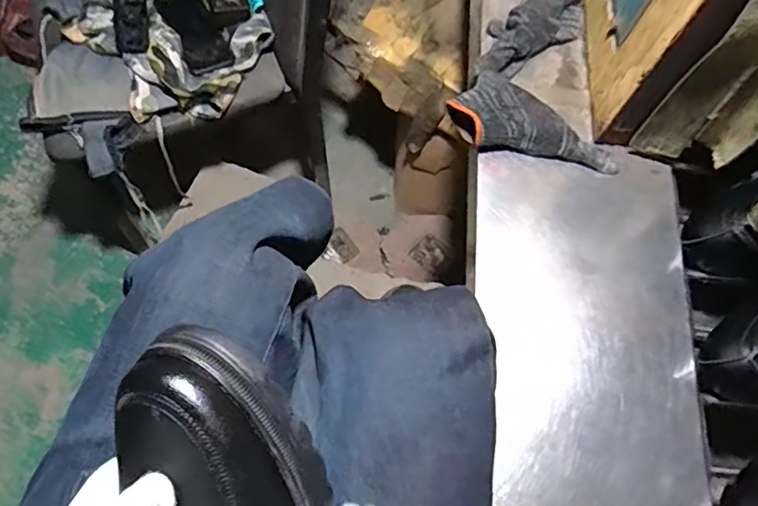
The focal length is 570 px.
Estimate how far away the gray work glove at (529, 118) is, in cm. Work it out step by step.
Edges: (475, 80), (614, 174)
Actual size ≈ 18.0 cm
Size in pixels = √((614 - 475)² + (174 - 80)²) = 168 px
Depth = focal length × actual size / size in pixels = 570 × 18.0 / 168 = 61.1 cm
